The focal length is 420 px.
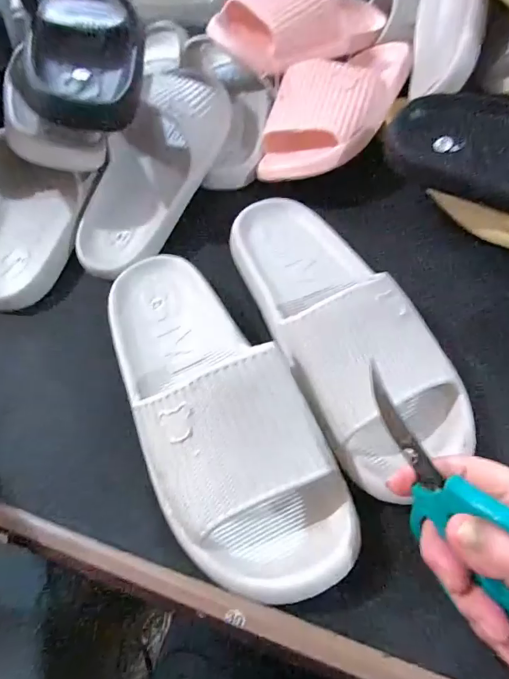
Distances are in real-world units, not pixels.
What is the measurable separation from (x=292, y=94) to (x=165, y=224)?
197 millimetres

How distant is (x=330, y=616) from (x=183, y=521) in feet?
0.35

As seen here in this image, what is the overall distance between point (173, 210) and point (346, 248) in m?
0.17

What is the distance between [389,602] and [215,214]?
377 mm

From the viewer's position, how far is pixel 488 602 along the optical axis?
0.20 m

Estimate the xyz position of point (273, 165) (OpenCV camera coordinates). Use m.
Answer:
(0.020, -0.181, 0.431)

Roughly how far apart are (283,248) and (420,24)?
14.11 inches

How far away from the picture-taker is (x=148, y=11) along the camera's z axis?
657mm

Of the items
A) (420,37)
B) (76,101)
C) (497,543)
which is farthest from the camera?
(420,37)

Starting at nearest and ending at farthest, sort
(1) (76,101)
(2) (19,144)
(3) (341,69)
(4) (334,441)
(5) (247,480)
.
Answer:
(5) (247,480) → (4) (334,441) → (1) (76,101) → (2) (19,144) → (3) (341,69)

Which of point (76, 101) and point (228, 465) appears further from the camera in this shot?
point (76, 101)

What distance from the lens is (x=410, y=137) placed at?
14.41 inches

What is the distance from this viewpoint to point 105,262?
0.39 meters

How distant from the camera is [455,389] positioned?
0.30 m

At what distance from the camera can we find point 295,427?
258 mm

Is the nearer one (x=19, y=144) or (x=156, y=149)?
(x=19, y=144)

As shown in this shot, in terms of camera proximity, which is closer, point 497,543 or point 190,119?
point 497,543

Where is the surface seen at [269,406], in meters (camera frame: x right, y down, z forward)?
(0.009, 0.042, 0.256)

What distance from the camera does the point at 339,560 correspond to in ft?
0.81

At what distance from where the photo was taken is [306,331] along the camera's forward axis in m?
0.28

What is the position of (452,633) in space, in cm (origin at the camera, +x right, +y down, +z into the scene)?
(11.6, 17.3, 24.4)

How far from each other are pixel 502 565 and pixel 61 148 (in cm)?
47.3

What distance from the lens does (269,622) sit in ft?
0.90
